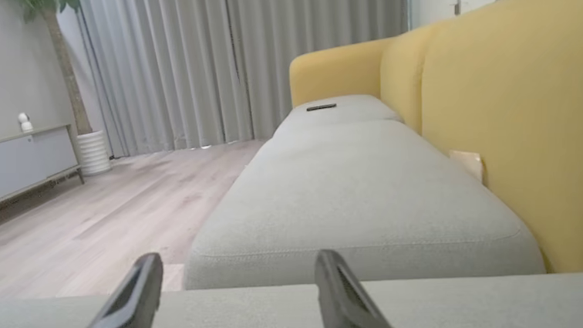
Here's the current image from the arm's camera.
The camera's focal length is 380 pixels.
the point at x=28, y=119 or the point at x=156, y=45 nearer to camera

The point at x=28, y=119.

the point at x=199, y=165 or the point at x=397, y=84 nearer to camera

The point at x=397, y=84.

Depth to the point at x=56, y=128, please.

273cm.

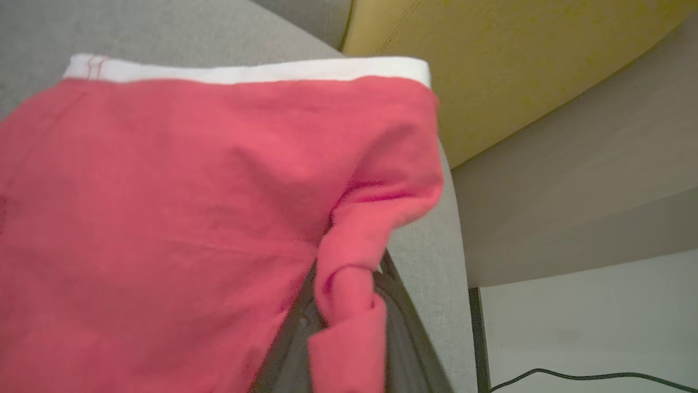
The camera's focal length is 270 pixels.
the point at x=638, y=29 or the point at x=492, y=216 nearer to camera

The point at x=638, y=29.

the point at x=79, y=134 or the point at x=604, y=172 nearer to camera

The point at x=79, y=134.

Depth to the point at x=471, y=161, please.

54cm.

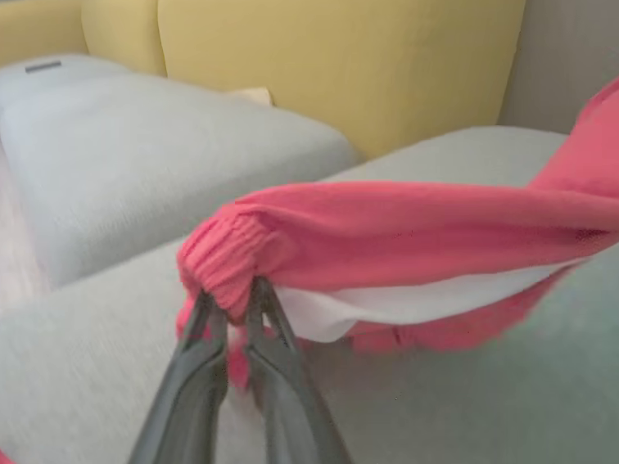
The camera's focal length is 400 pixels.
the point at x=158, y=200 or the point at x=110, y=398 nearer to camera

The point at x=110, y=398.

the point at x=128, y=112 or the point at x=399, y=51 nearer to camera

The point at x=399, y=51.

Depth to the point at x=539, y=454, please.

21cm.

